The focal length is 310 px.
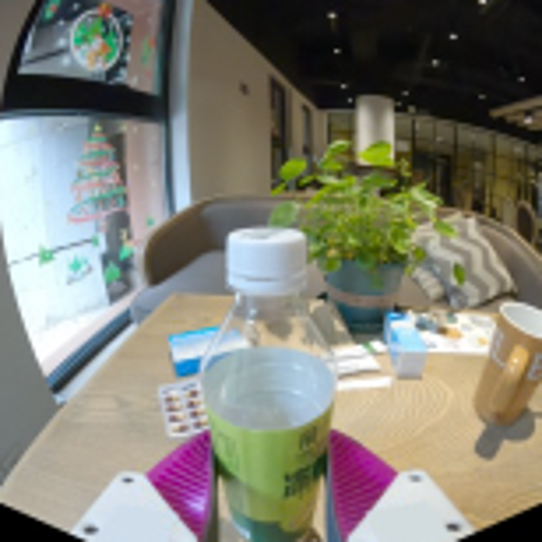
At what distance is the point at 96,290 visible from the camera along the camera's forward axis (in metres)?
1.14

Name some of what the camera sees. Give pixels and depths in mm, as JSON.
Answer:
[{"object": "cup", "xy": [515, 360], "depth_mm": 205}, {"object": "plant", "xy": [360, 219], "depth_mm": 416}, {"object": "table", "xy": [89, 431], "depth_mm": 268}, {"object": "bottle", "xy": [269, 395], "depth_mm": 93}]

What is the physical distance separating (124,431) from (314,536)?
22.7 centimetres

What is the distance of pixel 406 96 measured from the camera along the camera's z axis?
4.44 metres

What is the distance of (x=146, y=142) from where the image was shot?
141.3cm

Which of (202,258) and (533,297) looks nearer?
(533,297)

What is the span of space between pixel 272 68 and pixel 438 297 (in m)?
3.52

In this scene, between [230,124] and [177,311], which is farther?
[230,124]

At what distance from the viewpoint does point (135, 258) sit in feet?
4.66

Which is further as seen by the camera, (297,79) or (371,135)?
(371,135)

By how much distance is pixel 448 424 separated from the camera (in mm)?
272

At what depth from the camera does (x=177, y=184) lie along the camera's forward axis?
1.73 m

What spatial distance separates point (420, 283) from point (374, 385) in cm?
101.2

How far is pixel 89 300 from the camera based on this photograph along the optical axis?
1092 millimetres

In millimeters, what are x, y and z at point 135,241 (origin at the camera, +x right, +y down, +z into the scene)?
(-662, -162, 1406)

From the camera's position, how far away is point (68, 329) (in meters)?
0.96

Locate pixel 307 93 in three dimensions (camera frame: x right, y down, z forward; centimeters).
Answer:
(62.8, -315.5, 471.3)

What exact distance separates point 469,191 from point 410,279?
5.35 metres
